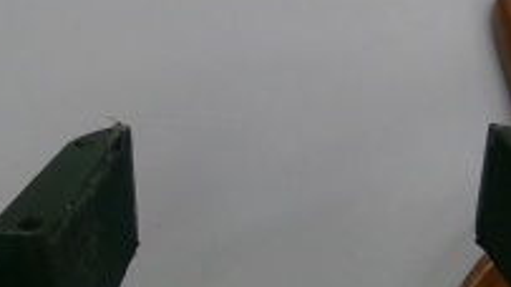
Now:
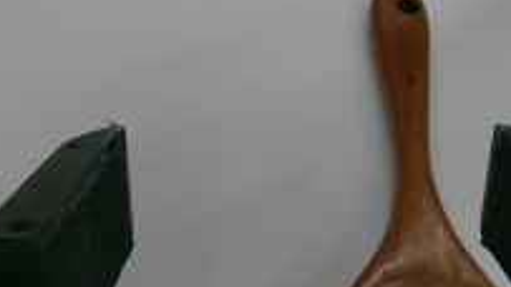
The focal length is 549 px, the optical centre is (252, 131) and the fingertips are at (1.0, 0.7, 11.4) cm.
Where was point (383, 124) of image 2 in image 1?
[509, 108]
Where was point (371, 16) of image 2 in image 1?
[496, 10]
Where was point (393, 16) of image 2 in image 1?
out of view
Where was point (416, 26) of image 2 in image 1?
out of view
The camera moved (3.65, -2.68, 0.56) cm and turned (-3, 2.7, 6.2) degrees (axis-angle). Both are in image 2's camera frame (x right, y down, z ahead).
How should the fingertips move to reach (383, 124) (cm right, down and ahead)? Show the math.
Match in image 1: (509, 108)
Lens distortion: small
Corrected for the turn = (509, 108) rotated by (3, -2.7, -6.2) degrees = (474, 54)
Disparity in x = 474 - 383 = 91 px
Pixels from centre = 474 - 252 = 222 px
Depth = (focal length × move right - pixels from centre × move ahead) / disparity = (549 × 3.65 - 222 × 0.56) / 91 = (2003.85 - 124.32) / 91 = 1879.53 / 91 = 20.7 cm
Right of the camera = (x - centre x) × depth / focal length = (383 - 252) × 20.7 / 549 = 4.9 cm
Down from the camera = (y - centre y) × depth / focal length = (124 - 131) × 20.7 / 549 = -0.3 cm
Offset = (right, down, depth) - fingertips = (4.9, -0.3, 20.7) - (1.0, 0.7, 11.4) = (3.9, -1.0, 9.3) cm
Between the fingers? no
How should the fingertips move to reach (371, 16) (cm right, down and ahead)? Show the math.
Match in image 1: (496, 10)
Lens distortion: small
Corrected for the turn = (496, 10) rotated by (3, -2.7, -6.2) degrees = (453, -42)
Disparity in x = 453 - 371 = 82 px
Pixels from centre = 453 - 252 = 201 px
Depth = (focal length × move right - pixels from centre × move ahead) / disparity = (549 × 3.65 - 201 × 0.56) / 82 = (2003.85 - 112.56) / 82 = 1891.29 / 82 = 23.1 cm
Right of the camera = (x - centre x) × depth / focal length = (371 - 252) × 23.1 / 549 = 5.0 cm
Down from the camera = (y - centre y) × depth / focal length = (16 - 131) × 23.1 / 549 = -4.8 cm
Offset = (right, down, depth) - fingertips = (5.0, -4.8, 23.1) - (1.0, 0.7, 11.4) = (4.0, -5.5, 11.7) cm
Between the fingers? no
